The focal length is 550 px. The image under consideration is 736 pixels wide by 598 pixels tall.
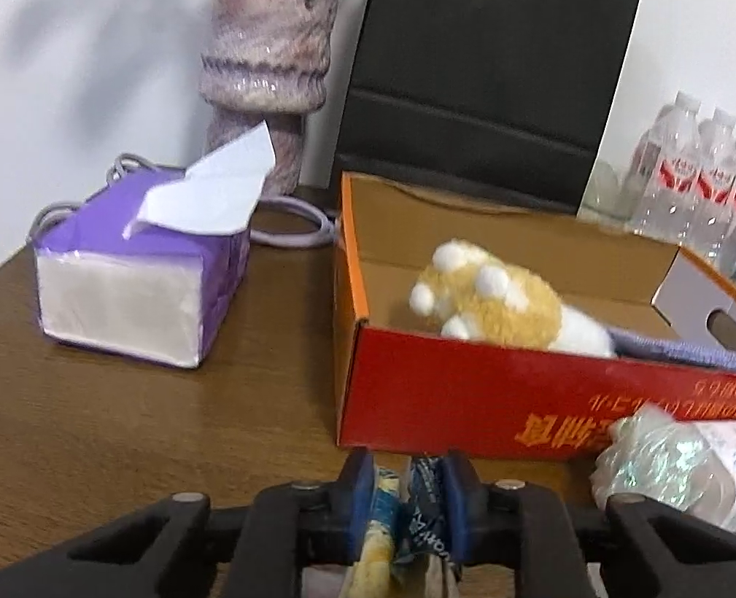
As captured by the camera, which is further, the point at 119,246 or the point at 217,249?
the point at 217,249

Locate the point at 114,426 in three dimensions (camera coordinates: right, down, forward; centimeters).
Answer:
(-12.2, 5.9, 23.6)

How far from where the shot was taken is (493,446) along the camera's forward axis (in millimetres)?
257

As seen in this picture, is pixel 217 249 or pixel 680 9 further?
pixel 680 9

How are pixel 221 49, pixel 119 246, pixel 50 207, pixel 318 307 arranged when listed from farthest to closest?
pixel 221 49
pixel 50 207
pixel 318 307
pixel 119 246

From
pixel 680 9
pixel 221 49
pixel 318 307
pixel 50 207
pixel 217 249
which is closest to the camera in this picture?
pixel 217 249

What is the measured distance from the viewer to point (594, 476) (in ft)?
0.794

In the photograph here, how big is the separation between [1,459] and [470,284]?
0.810ft

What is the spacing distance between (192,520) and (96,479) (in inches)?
6.10

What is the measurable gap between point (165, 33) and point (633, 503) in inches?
26.08

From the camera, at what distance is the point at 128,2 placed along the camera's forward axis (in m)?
0.544

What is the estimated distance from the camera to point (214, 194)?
283 millimetres

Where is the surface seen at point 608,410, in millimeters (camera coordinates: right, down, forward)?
(120, 56, 250)

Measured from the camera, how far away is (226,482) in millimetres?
222

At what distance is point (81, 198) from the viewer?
657mm

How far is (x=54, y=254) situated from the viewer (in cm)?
25.0

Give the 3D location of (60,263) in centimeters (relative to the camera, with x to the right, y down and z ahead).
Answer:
(-16.0, -2.0, 25.1)

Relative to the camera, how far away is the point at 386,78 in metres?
0.481

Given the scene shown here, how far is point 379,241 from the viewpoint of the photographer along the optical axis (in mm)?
441

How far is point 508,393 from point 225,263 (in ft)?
0.559

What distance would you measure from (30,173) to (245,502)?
651mm

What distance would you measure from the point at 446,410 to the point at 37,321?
0.819 ft

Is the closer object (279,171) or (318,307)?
(318,307)
